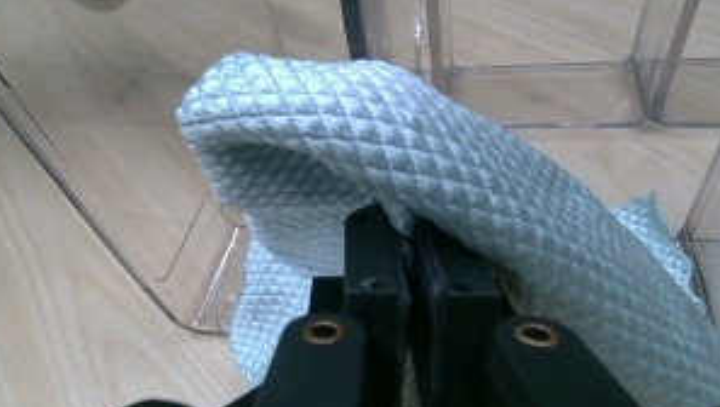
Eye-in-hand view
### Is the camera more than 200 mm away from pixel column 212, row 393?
No.

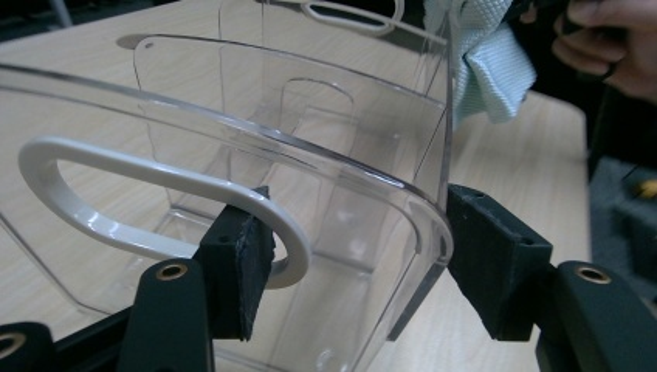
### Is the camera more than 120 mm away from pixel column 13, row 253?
Yes.

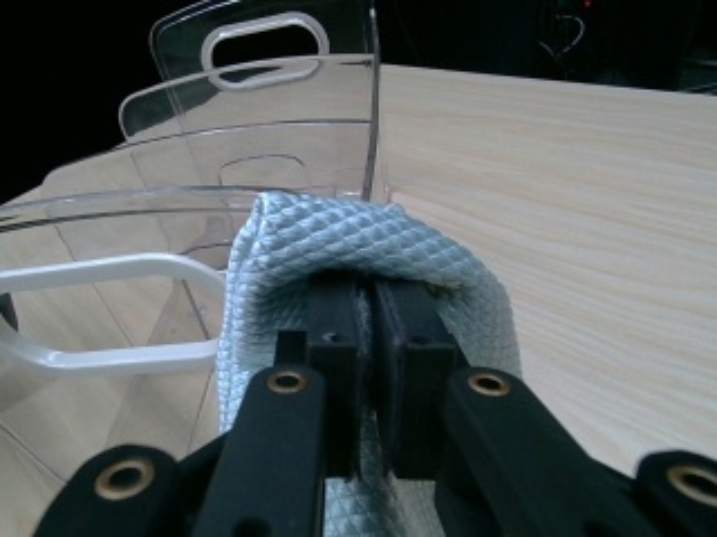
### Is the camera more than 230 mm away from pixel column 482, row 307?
No.

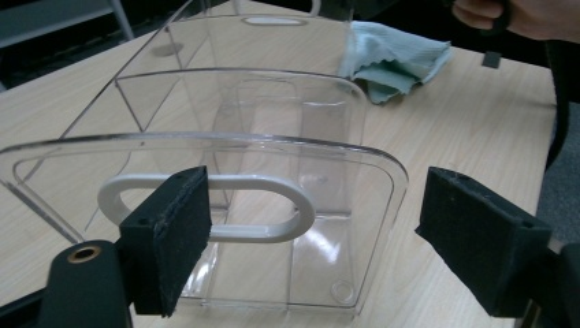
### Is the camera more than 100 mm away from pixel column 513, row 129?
Yes.

